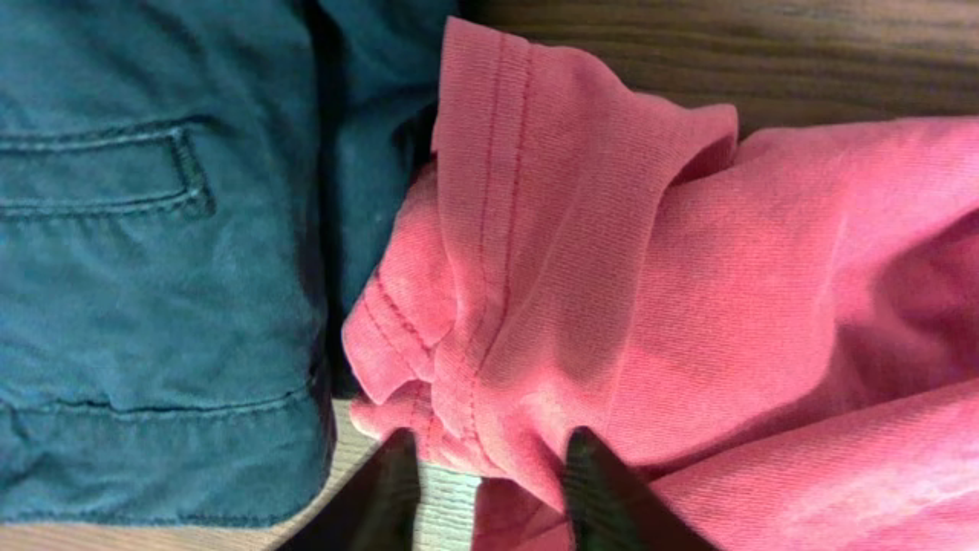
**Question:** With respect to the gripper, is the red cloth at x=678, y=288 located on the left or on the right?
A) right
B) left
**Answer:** A

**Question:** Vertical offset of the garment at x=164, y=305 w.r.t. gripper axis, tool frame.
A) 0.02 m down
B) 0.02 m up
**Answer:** B

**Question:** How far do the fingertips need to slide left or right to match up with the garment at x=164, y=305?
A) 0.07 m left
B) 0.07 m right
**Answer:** A

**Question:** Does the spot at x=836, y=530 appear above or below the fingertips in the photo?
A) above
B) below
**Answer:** B

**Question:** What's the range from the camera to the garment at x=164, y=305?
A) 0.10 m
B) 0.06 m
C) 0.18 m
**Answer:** A

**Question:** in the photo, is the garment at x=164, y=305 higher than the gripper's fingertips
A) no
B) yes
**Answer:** B

